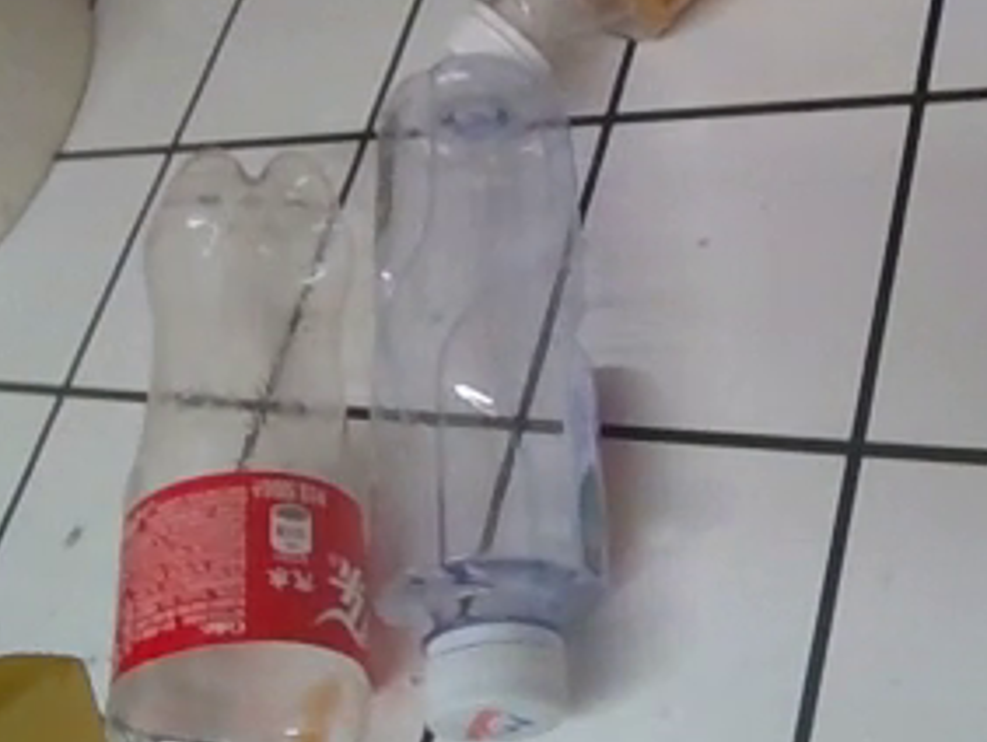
**Question:** If the red-labelled bottle at <236, 705> were pushed sideways until it fit snugly against the white cap at <491, 670>, which way would it travel in the photo, right or left?
**Answer:** right

**Question:** Is a right pan the correct fix for the red-labelled bottle at <236, 705> being off-centre?
**Answer:** no

